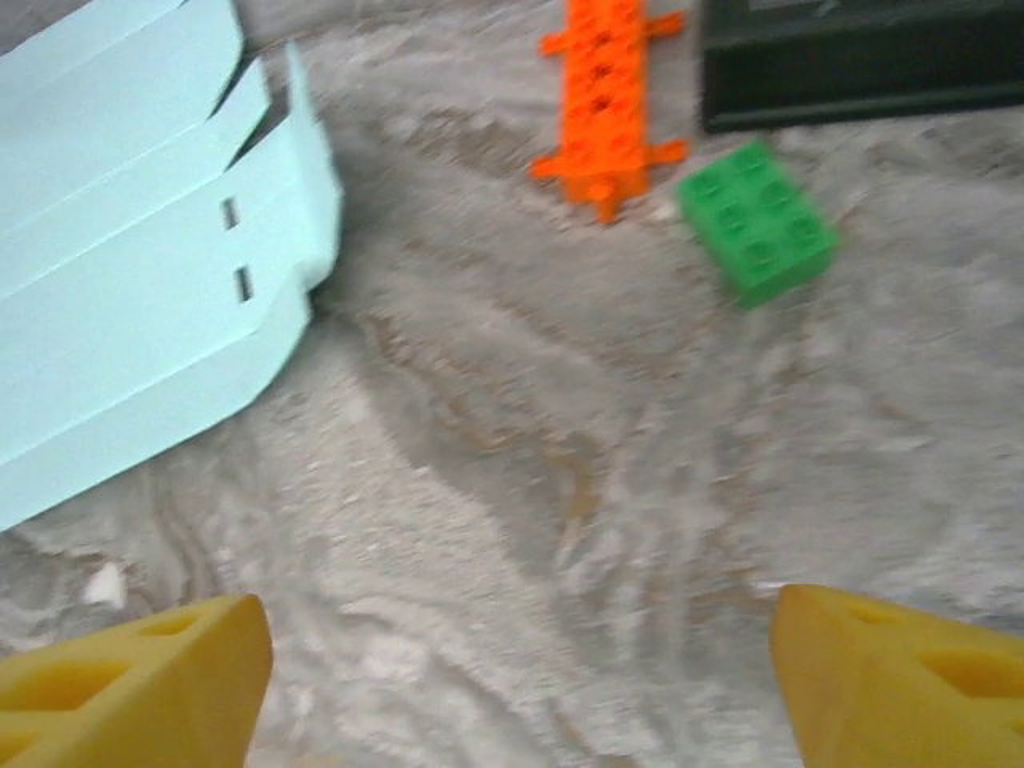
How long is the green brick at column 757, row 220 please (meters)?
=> 0.051 meters
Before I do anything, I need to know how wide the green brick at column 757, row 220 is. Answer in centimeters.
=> 3.4 centimeters
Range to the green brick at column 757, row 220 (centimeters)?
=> 20.4 centimeters
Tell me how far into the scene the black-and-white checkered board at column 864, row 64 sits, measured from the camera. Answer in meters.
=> 0.206 meters
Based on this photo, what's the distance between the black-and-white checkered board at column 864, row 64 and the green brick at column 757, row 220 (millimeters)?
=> 64 millimeters
